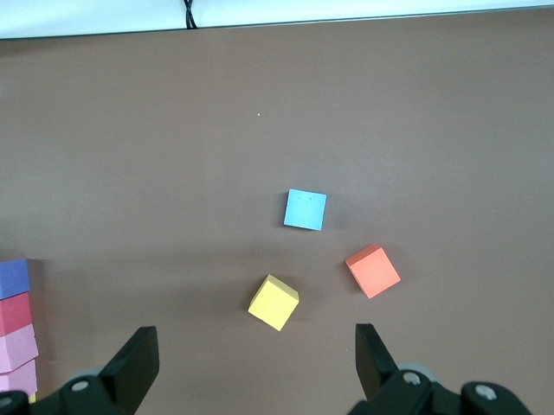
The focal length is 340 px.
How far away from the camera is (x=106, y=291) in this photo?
0.610 meters

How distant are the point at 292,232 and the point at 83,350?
44.2cm

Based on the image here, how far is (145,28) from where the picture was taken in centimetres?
60.7

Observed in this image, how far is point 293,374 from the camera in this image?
1.980 ft

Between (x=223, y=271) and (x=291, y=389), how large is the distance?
24.8 centimetres

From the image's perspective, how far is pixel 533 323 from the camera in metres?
0.594

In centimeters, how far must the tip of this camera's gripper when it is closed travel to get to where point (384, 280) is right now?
42.8

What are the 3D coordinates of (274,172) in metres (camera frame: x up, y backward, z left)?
(0.065, -0.602, 0.008)

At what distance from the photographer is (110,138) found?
0.609m

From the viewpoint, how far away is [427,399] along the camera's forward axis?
96 mm

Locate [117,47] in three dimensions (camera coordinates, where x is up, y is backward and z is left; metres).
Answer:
(0.296, -0.609, 0.297)

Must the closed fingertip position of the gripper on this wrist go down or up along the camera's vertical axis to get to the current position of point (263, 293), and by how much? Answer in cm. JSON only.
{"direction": "down", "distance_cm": 7.8}

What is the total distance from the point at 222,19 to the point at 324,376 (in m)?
0.672

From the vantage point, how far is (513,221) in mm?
594

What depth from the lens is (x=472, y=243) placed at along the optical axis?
1.955ft

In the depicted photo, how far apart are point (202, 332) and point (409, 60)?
0.617 metres

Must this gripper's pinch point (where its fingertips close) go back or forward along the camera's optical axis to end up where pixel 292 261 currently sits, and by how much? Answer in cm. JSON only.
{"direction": "forward", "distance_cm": 43.8}

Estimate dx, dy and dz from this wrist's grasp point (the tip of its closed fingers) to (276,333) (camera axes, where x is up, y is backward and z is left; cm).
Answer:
(-16.5, -44.0, -0.6)

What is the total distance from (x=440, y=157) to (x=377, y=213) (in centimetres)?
15.0

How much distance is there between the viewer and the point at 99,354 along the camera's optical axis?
2.002 feet

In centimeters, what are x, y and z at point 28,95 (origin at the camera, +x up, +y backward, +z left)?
(21.0, -61.2, 46.3)

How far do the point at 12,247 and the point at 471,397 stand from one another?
0.754 metres
